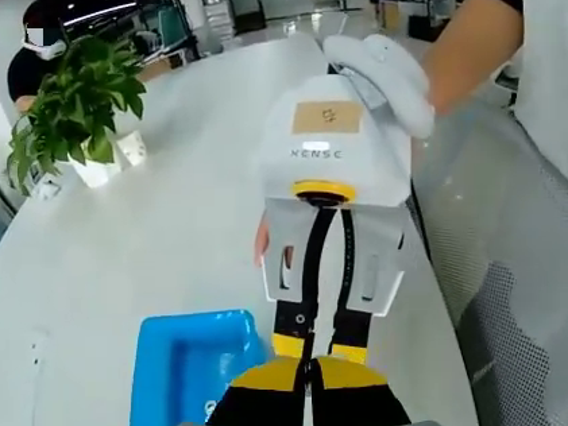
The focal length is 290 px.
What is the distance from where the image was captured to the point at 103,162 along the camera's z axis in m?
0.513

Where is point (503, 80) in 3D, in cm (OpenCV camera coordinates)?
(159.4, -103.1, 147.8)

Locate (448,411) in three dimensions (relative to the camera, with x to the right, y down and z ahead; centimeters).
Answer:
(14.1, 17.3, 17.3)

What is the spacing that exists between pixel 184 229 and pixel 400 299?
315 millimetres

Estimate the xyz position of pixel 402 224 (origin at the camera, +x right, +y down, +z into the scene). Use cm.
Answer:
(6.6, 0.6, 15.0)

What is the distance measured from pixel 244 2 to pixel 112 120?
5.682m

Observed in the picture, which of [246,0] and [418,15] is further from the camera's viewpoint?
[246,0]

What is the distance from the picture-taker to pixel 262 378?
86 mm

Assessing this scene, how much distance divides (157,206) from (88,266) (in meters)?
0.167

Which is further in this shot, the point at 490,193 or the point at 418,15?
the point at 418,15

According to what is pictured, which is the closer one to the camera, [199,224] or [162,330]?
[162,330]

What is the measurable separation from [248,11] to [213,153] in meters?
5.728

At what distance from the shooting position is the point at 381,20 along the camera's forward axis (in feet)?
13.866

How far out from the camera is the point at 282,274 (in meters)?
0.168

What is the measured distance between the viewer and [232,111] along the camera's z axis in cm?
70.7

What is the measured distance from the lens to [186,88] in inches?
40.55

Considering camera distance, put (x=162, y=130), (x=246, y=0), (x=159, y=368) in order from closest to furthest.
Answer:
(x=159, y=368), (x=162, y=130), (x=246, y=0)

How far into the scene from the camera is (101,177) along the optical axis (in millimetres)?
592

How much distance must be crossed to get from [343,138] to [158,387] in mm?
281

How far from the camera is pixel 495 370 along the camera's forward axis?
0.607 feet

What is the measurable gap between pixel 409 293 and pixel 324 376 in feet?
0.712

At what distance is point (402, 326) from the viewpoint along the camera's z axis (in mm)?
245

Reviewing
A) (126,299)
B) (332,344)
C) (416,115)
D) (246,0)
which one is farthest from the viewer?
(246,0)
